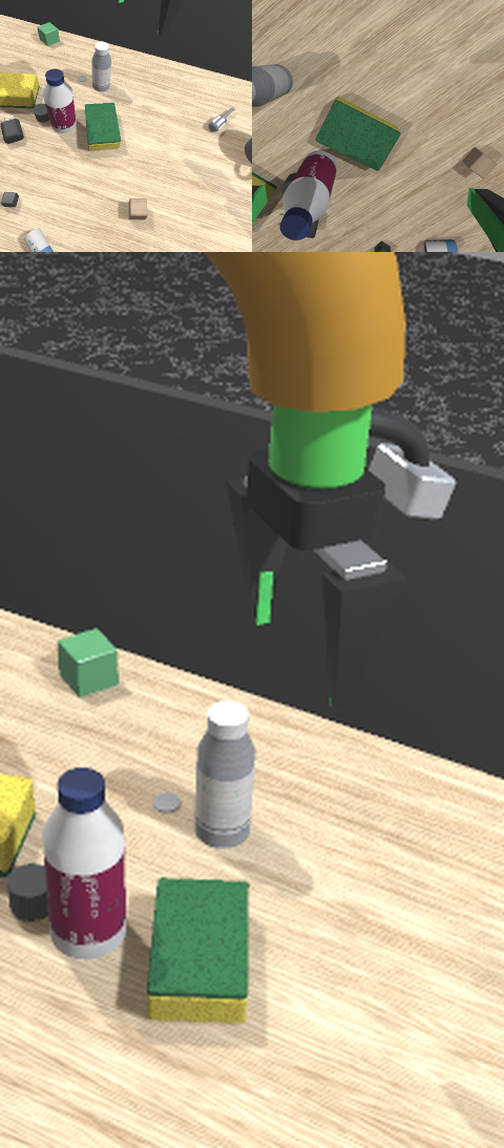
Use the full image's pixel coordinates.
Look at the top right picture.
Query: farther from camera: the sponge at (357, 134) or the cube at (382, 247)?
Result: Looks like the cube.
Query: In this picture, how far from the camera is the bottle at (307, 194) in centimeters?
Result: I'd say 25.8 cm.
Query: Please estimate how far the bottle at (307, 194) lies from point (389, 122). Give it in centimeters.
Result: Estimated: 15.2 cm.
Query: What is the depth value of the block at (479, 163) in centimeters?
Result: Its depth is about 34.7 cm.
